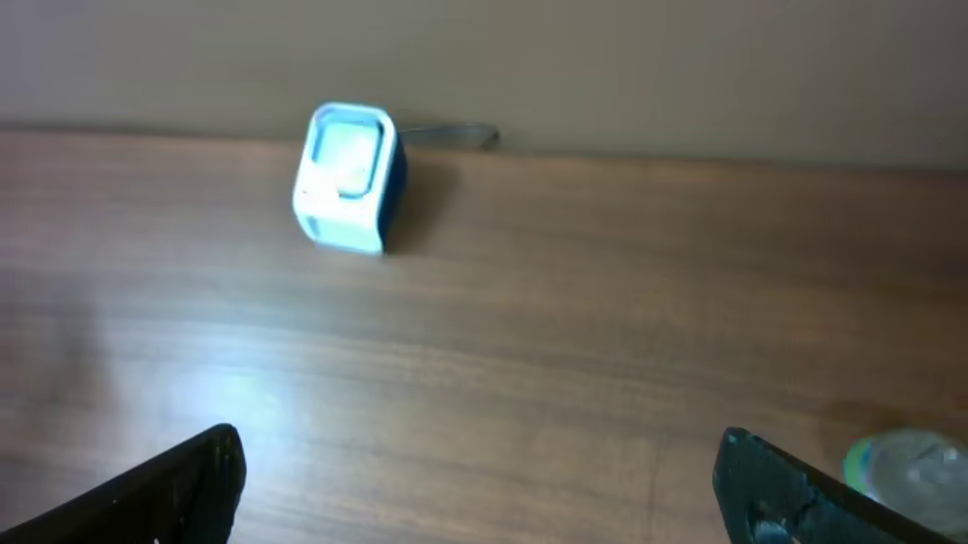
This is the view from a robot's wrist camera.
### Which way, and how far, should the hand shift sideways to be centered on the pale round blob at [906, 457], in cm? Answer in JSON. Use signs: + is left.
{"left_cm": -31.0}

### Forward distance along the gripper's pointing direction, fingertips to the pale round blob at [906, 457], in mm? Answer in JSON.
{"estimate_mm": 196}

